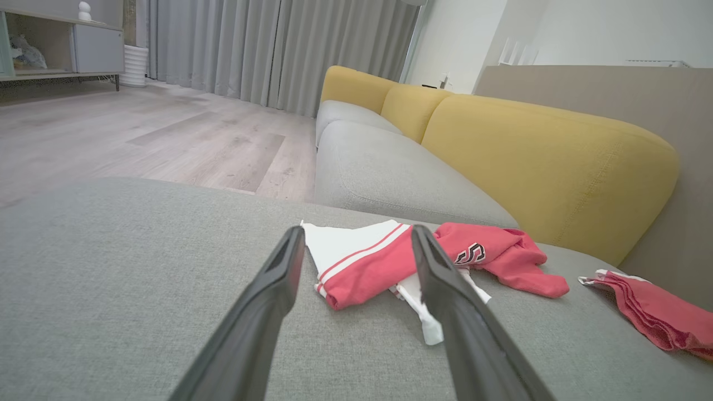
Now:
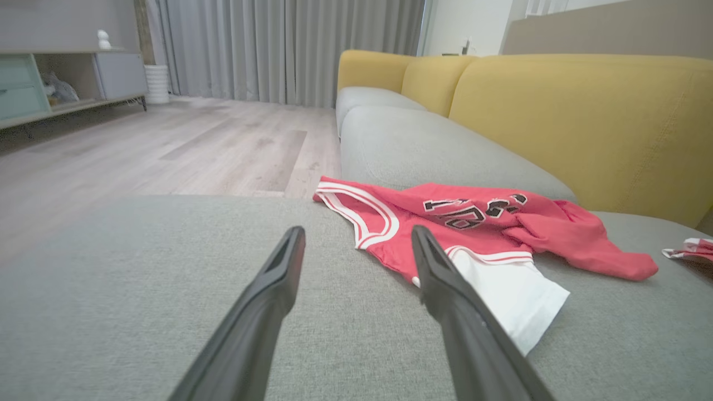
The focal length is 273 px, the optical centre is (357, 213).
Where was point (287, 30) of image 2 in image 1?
[278, 36]
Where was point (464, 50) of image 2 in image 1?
[442, 84]
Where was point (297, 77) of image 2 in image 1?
[282, 82]
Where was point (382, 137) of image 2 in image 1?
[357, 153]
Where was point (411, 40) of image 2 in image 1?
[396, 66]
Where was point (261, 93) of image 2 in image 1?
[243, 92]
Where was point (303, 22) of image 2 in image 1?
[295, 31]
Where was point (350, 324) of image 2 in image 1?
[312, 306]
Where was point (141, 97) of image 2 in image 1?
[115, 75]
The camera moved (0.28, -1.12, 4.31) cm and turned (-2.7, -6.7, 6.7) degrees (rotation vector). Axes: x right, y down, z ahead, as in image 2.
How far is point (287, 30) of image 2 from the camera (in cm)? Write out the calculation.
Match in image 1: (278, 36)
Lens distortion: small
With the camera's turn undone = (278, 36) rotated by (2.7, 6.7, -6.7) degrees = (289, 32)
Shift in x = 289 - 287 = 2 px, too small to triangulate
Depth: about 301.9 cm
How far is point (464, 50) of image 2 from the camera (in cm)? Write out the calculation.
Match in image 1: (442, 84)
Lens distortion: small
With the camera's turn undone = (442, 84) rotated by (2.7, 6.7, -6.7) degrees = (463, 50)
Shift in x = 463 - 464 = -1 px, too small to triangulate
Depth: about 204.6 cm
